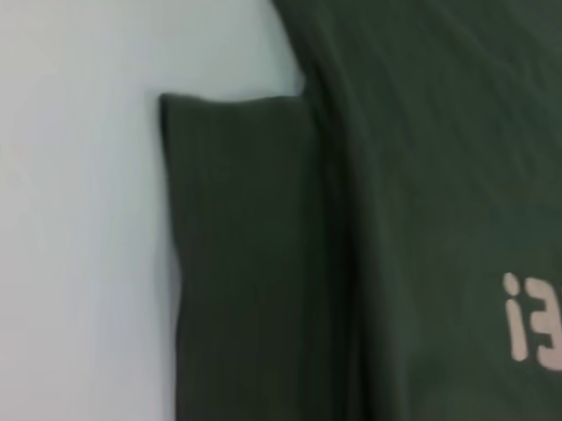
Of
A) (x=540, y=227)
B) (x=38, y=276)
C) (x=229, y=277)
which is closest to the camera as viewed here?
(x=38, y=276)

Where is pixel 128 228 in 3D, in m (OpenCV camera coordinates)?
(-0.056, 0.006, 0.238)

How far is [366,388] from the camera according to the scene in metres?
0.27

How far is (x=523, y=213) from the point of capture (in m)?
0.42

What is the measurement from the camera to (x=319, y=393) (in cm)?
26.6

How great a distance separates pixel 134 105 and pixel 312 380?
0.430ft

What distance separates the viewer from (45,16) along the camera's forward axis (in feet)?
0.81

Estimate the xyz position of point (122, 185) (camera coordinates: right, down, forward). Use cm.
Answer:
(-5.9, -0.9, 24.3)

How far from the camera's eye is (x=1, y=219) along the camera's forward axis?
0.21 metres

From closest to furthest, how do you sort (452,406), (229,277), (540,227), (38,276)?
(38,276) → (229,277) → (452,406) → (540,227)

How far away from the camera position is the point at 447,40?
0.43 meters

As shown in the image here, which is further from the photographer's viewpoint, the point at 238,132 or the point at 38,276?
the point at 238,132

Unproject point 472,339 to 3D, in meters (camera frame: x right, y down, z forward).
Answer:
(0.097, 0.066, 0.341)

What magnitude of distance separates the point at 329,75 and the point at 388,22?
9.2 cm

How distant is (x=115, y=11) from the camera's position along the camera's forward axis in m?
0.27

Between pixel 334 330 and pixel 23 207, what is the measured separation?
0.450 ft

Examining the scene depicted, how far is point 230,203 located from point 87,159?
0.203ft

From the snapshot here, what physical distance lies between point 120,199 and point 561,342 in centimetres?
28.4

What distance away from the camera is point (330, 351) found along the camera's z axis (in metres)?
0.28

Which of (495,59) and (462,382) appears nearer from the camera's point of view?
(462,382)

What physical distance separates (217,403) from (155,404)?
0.080 ft

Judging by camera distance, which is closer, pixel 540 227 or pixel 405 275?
pixel 405 275

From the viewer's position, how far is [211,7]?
30.6 centimetres
